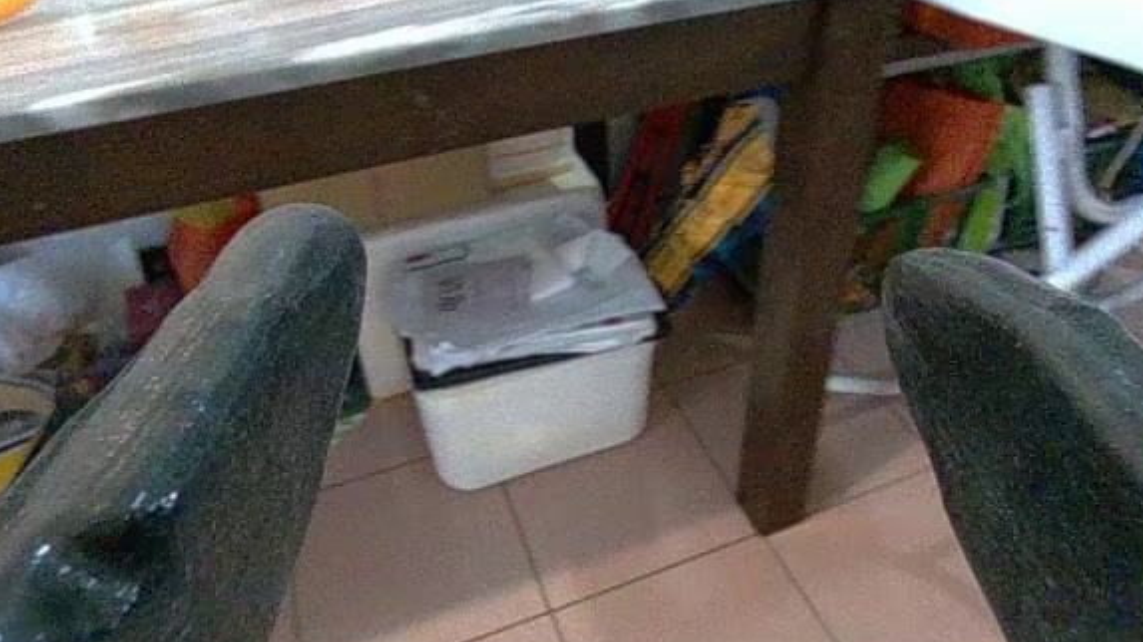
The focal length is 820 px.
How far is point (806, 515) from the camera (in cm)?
101.4
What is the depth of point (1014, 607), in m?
0.079
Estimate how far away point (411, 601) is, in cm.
94.5
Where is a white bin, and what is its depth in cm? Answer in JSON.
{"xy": [511, 425], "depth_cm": 101.5}
